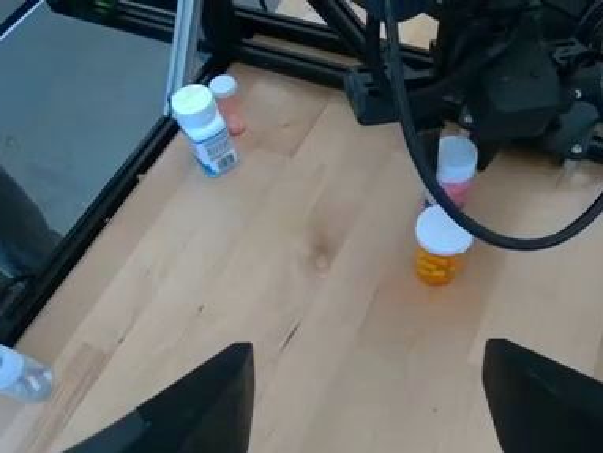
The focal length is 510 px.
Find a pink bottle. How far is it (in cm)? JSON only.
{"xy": [221, 86], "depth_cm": 51.6}
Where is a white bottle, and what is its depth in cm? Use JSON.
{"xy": [7, 371], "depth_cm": 38.7}
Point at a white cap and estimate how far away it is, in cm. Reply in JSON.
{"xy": [442, 237], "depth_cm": 40.1}
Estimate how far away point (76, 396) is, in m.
0.436
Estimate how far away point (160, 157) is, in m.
0.562
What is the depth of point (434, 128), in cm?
36.9
